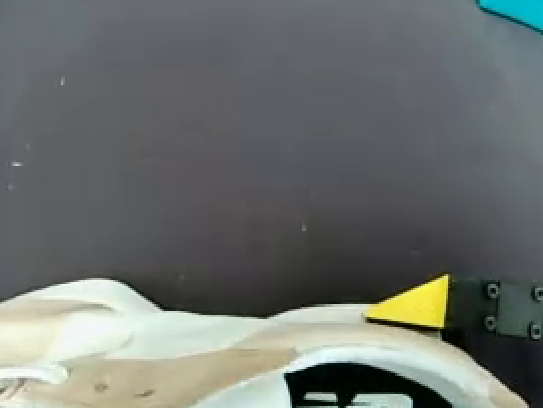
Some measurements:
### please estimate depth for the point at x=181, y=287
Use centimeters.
Looks like 20.3 cm.

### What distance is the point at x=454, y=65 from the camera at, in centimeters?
I'd estimate 26.1 cm.

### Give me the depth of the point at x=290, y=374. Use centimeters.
It's about 15.7 cm away.

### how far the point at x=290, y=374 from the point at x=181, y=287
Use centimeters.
I'd say 7.4 cm.

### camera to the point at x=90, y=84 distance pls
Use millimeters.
Depth: 223 mm.

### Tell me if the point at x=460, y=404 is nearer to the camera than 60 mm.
No

